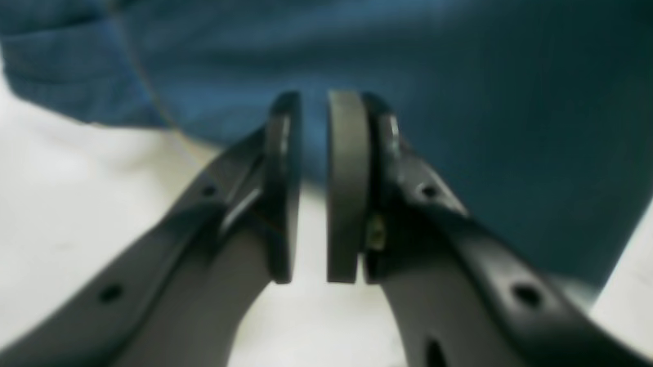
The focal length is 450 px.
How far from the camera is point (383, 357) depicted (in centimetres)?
19.4

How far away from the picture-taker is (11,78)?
173mm

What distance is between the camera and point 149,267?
0.07 m

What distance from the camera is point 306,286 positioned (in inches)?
7.45

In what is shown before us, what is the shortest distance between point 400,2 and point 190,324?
146 mm

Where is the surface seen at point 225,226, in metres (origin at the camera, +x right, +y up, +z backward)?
(-0.017, -0.007, -0.077)

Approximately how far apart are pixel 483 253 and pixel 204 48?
0.458 ft

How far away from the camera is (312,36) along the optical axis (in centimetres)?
17.2

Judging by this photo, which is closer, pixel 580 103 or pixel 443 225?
pixel 443 225

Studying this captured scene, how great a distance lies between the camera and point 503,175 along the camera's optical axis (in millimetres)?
186

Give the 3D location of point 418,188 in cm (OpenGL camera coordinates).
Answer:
(1.8, -0.1, -8.5)

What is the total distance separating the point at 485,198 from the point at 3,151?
200 mm

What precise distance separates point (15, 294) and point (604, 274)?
0.834 ft

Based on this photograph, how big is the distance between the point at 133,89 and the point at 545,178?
173 mm

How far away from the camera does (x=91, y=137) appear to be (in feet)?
0.58

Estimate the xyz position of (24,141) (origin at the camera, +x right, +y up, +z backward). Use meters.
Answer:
(-0.123, 0.017, -0.180)

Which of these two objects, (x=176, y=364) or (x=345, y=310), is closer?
(x=176, y=364)

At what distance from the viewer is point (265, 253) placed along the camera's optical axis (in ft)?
0.31

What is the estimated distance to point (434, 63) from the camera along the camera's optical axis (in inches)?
6.96

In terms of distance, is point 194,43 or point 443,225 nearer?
point 443,225

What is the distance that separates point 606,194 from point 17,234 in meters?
0.25
